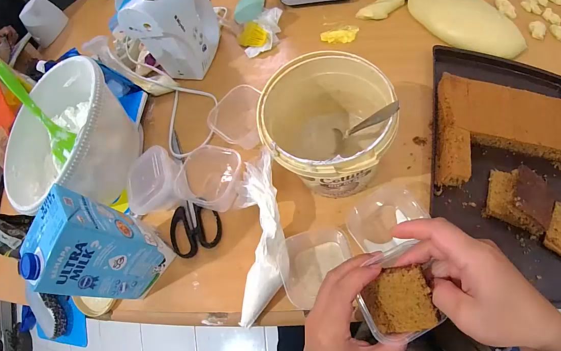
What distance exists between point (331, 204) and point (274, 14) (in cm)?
34.4

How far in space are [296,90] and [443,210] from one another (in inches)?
8.52

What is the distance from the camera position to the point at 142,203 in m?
0.381

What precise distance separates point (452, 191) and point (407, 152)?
0.075m

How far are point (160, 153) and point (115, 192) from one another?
0.098 metres

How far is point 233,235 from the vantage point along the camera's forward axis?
15.44 inches

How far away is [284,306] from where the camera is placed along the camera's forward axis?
0.347 metres

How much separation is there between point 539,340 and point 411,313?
0.108m

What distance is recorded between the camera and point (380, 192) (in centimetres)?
36.0

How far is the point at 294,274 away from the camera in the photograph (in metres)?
0.346

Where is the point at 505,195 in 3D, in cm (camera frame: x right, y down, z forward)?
(26.4, 1.4, 30.1)

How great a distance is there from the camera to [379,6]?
0.460 metres

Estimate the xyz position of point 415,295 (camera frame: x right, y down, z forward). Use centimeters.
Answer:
(10.2, 9.2, 21.1)

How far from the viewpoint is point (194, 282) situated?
0.385 m

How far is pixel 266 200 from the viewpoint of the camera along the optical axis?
1.133 feet

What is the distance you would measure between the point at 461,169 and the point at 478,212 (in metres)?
0.062

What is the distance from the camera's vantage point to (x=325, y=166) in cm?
27.0

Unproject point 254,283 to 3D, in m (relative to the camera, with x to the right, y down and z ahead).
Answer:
(-0.031, 0.114, 0.324)
